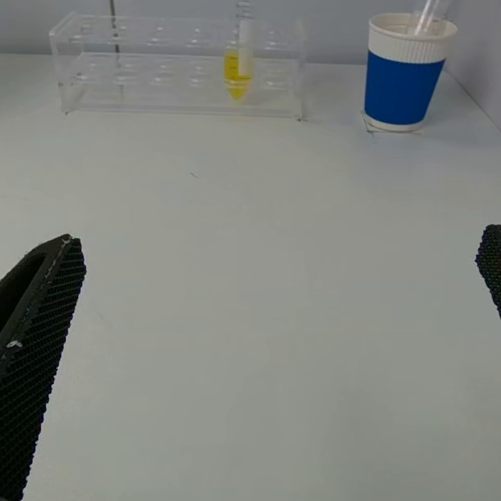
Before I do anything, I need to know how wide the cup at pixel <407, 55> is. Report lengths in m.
0.063 m, roughly.
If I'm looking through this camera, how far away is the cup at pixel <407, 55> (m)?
The depth is 0.450 m.
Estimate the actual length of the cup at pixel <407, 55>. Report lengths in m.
around 0.109 m
